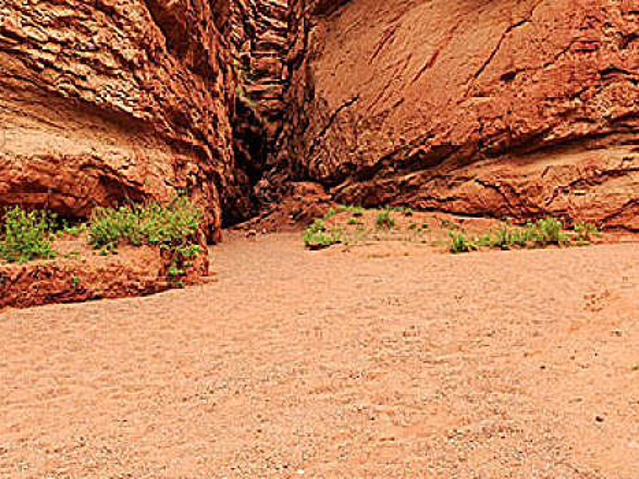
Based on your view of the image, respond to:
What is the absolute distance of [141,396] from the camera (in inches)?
129

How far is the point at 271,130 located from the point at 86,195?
14724 mm

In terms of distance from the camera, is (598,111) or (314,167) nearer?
(598,111)

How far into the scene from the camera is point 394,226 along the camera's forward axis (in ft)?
42.5

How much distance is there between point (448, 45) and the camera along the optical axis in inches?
516

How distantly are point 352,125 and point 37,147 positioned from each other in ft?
33.8

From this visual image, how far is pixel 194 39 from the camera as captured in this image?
37.2 feet

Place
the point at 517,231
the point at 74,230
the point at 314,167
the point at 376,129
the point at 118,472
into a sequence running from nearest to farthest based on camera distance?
the point at 118,472
the point at 74,230
the point at 517,231
the point at 376,129
the point at 314,167

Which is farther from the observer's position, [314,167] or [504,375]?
[314,167]

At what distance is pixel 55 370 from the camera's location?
3769 millimetres

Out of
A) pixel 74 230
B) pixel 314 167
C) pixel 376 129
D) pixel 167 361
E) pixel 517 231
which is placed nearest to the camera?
pixel 167 361

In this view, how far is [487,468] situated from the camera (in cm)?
223

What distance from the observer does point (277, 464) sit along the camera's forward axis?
2340 mm

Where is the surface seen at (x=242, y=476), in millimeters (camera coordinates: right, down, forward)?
(-331, 1021, 2250)

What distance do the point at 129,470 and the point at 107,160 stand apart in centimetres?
654

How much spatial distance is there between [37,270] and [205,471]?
14.4ft

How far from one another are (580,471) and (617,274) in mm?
4331

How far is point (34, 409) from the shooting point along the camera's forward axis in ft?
10.1

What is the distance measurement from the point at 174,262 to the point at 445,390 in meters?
5.08

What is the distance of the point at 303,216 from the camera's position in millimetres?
16726

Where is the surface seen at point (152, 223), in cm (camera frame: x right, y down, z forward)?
(-232, -22, 722)

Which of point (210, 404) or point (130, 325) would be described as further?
point (130, 325)

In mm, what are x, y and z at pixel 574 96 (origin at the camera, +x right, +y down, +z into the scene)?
(5235, -2950, 11069)
